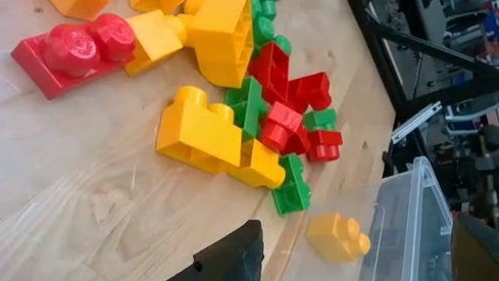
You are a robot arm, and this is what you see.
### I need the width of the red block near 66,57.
3.7 centimetres.

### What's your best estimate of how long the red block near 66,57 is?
7.0 centimetres.

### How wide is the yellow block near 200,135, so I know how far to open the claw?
7.0 centimetres.

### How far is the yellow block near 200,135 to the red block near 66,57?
10.1 centimetres.

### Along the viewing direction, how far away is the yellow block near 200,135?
26.7 centimetres.

